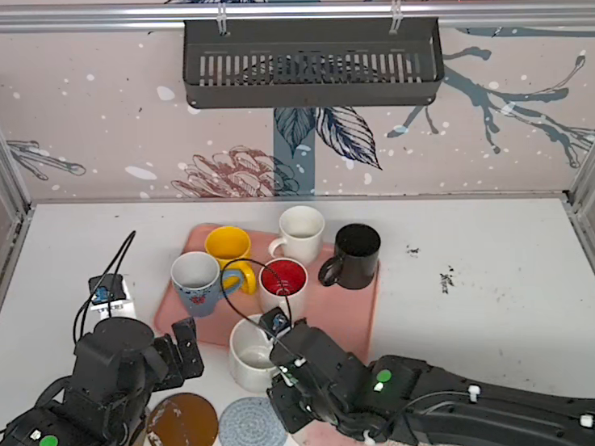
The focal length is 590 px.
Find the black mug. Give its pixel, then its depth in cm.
(354, 262), 104.3 cm
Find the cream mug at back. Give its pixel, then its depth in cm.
(301, 227), 109.7 cm
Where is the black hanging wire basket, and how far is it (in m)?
(228, 65), 0.963 m
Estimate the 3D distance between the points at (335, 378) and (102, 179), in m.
0.797
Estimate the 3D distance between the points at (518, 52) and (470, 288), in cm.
42.7
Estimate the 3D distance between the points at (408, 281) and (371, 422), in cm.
55.6
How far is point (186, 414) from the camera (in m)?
0.927
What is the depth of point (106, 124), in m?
1.141
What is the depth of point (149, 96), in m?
1.094
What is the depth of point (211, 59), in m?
0.967
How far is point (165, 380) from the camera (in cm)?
66.7
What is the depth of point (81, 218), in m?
1.220
